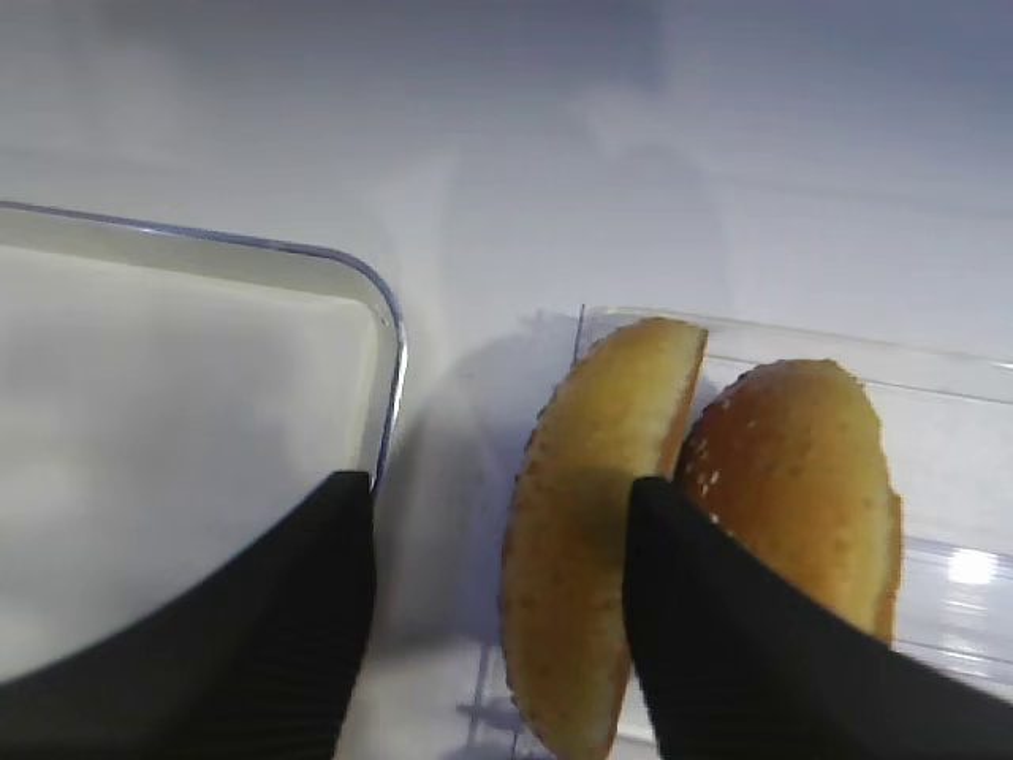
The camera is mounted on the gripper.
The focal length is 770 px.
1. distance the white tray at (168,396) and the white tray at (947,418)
241 mm
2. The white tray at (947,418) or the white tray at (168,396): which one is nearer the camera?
the white tray at (947,418)
